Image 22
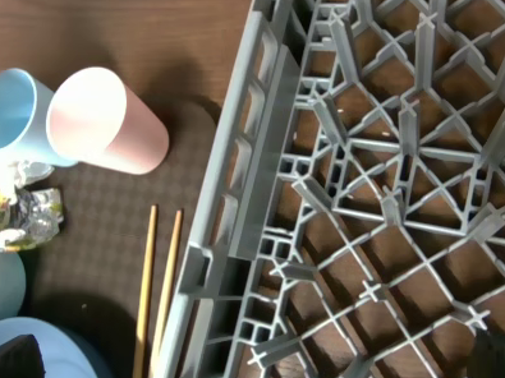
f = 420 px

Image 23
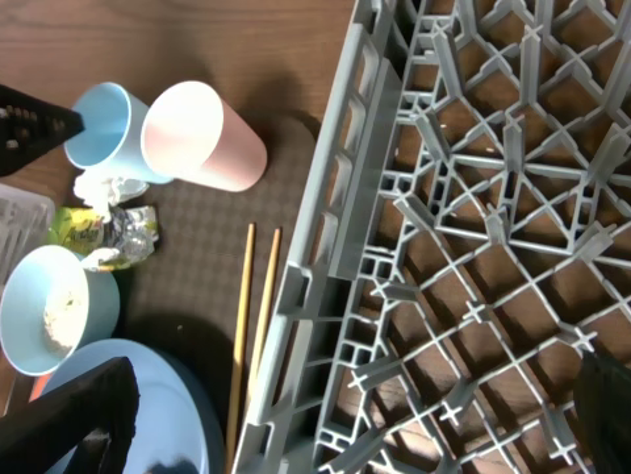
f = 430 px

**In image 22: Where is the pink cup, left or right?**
Left.

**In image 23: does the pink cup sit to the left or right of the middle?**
Left.

